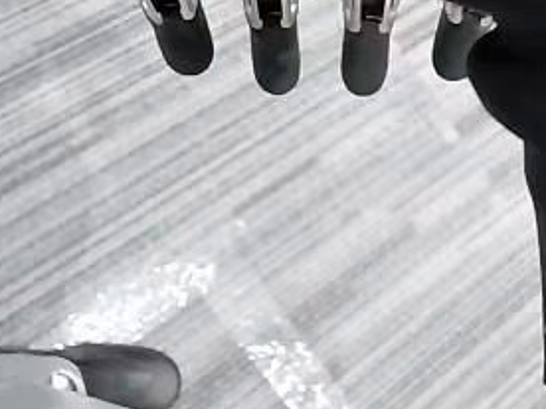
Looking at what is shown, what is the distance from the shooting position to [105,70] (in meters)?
0.60

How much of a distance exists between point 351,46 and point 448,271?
1.551 ft

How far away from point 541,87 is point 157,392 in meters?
0.50

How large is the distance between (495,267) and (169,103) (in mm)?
377

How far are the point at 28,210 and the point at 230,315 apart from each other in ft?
0.66

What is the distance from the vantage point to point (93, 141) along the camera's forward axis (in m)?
0.58

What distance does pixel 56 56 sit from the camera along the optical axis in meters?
0.59

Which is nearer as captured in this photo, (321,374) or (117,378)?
(117,378)

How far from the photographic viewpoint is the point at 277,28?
18.0 cm

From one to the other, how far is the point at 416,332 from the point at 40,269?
0.36m

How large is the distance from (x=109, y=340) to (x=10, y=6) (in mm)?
323

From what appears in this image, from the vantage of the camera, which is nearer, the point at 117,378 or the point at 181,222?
the point at 117,378

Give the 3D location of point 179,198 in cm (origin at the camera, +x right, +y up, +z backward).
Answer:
(-8.7, 0.5, -58.0)

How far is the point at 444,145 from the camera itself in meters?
0.64

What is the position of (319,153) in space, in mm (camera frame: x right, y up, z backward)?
(49, 52, -614)

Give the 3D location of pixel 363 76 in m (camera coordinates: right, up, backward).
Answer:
(0.029, 0.041, -0.193)

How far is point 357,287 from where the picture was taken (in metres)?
0.59

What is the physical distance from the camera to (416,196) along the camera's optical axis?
0.62 m

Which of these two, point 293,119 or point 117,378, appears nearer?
point 117,378

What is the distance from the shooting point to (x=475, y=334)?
0.60 m

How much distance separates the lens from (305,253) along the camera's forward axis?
1.942 ft
